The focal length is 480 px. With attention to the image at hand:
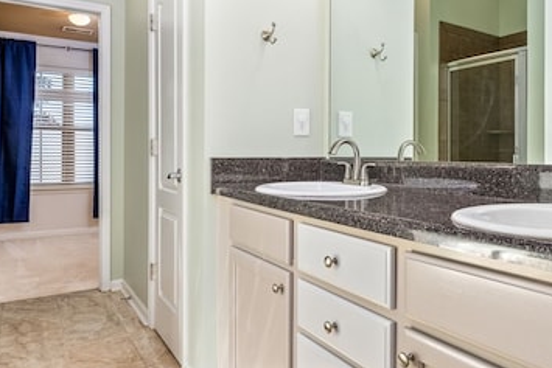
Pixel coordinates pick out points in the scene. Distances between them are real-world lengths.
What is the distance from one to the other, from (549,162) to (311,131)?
105cm

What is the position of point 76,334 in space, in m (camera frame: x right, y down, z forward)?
(-1.01, 0.77, 2.71)

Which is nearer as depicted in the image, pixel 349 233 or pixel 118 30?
pixel 349 233

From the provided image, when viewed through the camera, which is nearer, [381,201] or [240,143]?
[381,201]

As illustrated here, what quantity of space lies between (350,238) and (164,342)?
68.2 inches

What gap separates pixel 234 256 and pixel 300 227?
521 mm

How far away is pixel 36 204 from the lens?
223 inches

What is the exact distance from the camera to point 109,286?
137 inches

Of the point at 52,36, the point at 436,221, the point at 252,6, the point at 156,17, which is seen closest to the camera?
the point at 436,221

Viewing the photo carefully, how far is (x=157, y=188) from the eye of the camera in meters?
2.54

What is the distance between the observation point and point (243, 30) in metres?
1.90

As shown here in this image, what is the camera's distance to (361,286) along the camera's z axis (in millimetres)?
1066

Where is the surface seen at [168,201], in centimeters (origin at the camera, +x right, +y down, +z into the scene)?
(-49, 7, 234)

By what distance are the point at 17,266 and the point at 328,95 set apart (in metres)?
3.35

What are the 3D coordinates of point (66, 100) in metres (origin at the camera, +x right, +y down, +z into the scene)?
(-2.33, -0.96, 5.75)

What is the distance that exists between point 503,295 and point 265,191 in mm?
911

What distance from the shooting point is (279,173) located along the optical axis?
2021 mm

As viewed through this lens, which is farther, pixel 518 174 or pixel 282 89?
pixel 282 89

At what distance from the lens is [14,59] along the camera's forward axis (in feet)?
17.5

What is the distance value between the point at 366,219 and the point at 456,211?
188 mm

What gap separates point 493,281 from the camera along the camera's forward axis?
0.73m

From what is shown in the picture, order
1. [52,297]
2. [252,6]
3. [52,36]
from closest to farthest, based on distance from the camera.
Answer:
[252,6]
[52,297]
[52,36]

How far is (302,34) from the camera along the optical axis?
2.04 m
